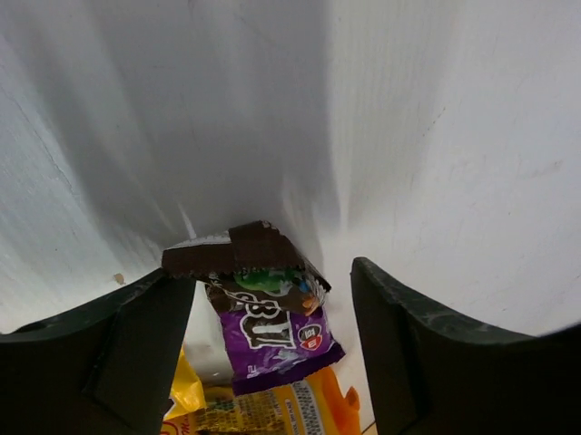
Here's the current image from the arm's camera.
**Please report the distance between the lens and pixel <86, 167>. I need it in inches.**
Roughly 4.4 inches.

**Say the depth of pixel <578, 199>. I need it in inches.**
Roughly 8.1 inches.

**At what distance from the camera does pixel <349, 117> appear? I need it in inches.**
Roughly 5.0 inches.

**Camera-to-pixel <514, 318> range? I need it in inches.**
Roughly 11.6 inches.

